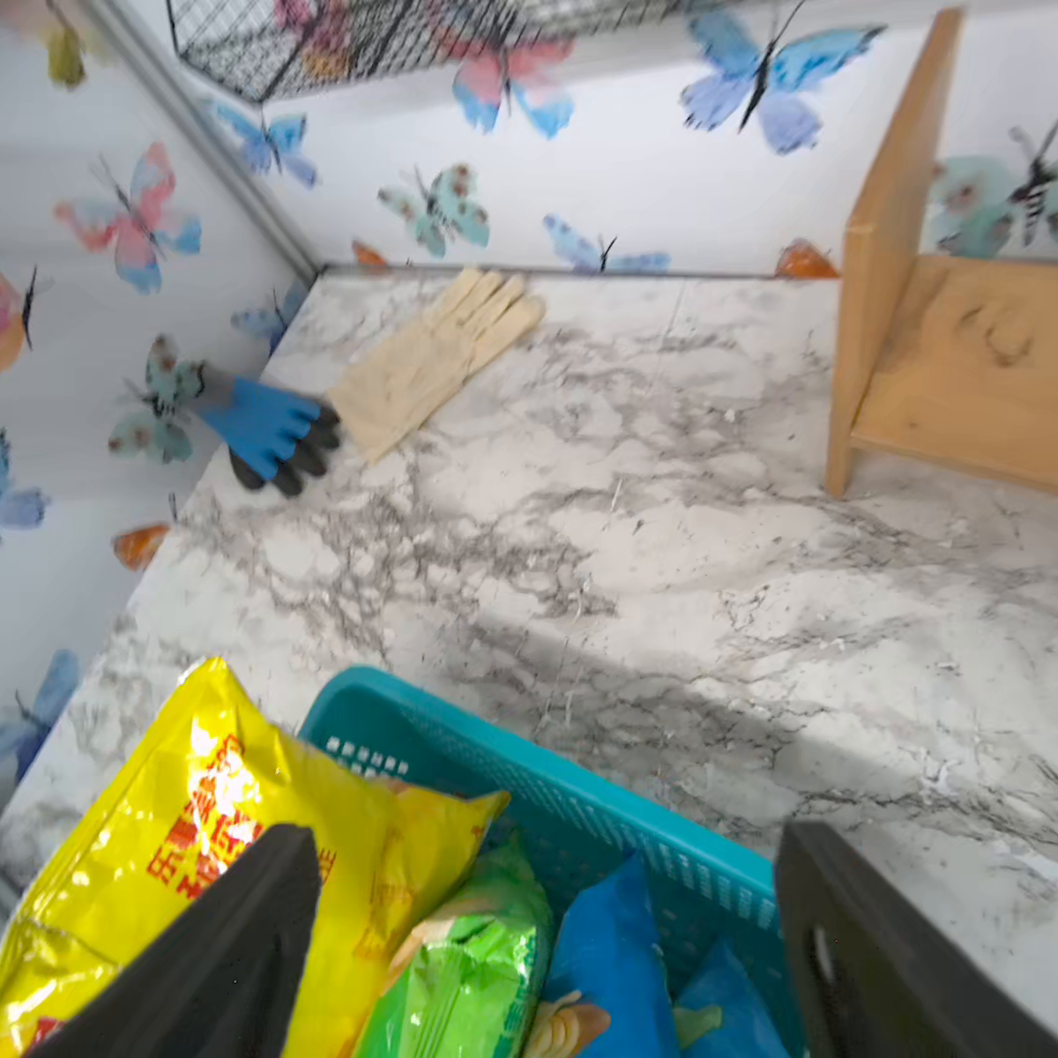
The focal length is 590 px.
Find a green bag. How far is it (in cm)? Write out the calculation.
Position in the image: (465, 979)
Edge pixels: (409, 935), (539, 989)
Span in the image = √((539 - 409)² + (989 - 935)²) = 141 px
Actual span ≈ 5.2 cm
Distance = focal length · actual span / span in the image = 590 · 5.2 / 141 = 21.8 cm
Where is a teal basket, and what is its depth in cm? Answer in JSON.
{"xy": [377, 721], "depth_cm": 40.3}
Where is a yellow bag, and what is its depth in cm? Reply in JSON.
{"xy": [219, 777], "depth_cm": 20.3}
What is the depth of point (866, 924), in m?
0.07
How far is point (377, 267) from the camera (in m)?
0.79
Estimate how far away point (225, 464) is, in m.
0.71
